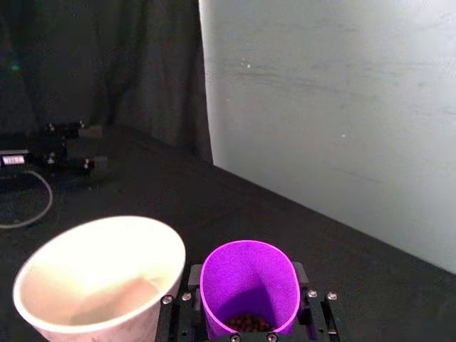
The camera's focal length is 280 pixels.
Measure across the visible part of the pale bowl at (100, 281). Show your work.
Actual span ≈ 13.0 cm
Edges: (16, 278), (180, 278)
Span in the image = 180 − 16 = 164 px
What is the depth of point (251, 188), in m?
0.508
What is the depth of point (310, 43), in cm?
67.2
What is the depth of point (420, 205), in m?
0.602
